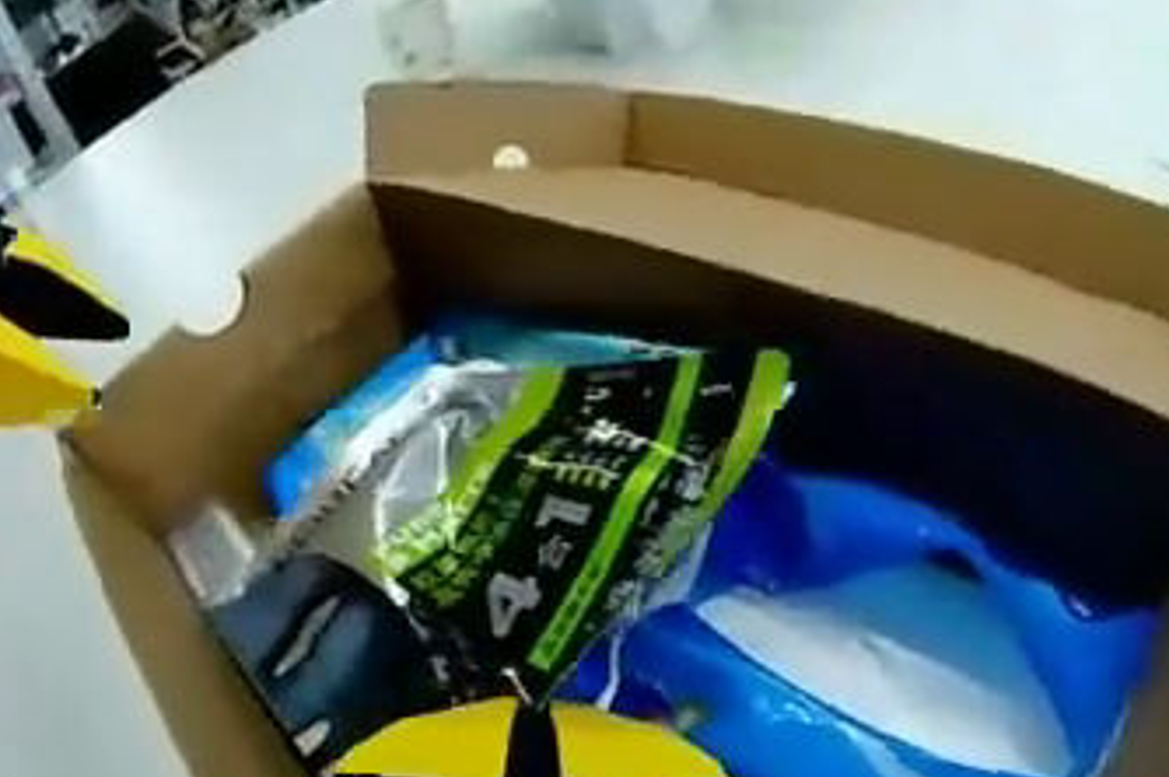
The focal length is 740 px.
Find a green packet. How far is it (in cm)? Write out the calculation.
Pixel: (607, 470)
Endpoints: (435, 641), (709, 352)
Size in the image = sqrt((709 - 435)^2 + (641 - 352)^2) = 398 px
Real size: about 8.1 cm
Depth = focal length * real size / size in the image = 740 * 8.1 / 398 = 15.1 cm
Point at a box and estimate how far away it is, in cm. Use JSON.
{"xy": [1041, 351], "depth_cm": 12.1}
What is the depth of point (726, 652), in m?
0.127
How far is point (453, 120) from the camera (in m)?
0.296
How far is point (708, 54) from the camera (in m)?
0.506
